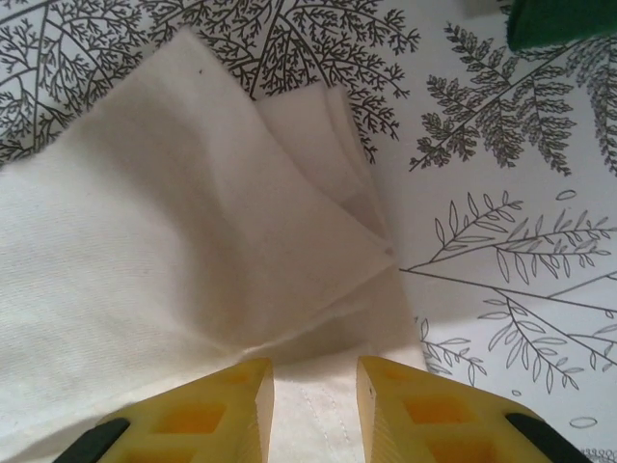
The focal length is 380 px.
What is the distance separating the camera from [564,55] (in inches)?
3.47

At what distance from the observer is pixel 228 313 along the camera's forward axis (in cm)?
9.8

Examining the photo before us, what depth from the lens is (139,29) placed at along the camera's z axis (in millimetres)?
87

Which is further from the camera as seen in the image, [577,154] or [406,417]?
[577,154]

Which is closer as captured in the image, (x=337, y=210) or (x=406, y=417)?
(x=406, y=417)

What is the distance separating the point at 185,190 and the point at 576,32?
0.089 m

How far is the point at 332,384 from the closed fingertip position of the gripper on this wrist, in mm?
14

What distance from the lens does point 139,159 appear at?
0.090 meters

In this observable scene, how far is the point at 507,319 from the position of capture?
0.105 meters

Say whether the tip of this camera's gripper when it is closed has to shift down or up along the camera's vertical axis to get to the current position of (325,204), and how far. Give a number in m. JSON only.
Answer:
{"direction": "up", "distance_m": 0.042}

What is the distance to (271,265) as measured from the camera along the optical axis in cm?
9.6

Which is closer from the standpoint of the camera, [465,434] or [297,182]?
[465,434]

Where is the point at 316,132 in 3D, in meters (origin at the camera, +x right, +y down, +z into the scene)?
(0.001, -0.024, 0.091)

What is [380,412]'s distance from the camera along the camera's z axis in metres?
0.068

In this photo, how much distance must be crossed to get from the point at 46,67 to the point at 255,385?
3.46 inches

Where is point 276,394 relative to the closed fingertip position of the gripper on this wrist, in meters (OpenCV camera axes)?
(-0.011, 0.010, 0.012)

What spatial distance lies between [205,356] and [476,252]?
0.078 meters

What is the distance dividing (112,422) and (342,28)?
0.092 metres

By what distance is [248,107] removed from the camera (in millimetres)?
89

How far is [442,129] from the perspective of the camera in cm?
9.2

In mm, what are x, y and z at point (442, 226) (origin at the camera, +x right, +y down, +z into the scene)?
(34, -1, 98)

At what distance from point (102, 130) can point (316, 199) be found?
5.4 centimetres

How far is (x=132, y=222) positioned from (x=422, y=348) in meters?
0.085

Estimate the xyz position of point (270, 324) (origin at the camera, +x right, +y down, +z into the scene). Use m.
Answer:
(-0.011, 0.025, 0.099)

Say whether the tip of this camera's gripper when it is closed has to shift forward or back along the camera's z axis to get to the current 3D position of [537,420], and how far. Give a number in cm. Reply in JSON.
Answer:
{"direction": "back", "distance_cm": 3.2}
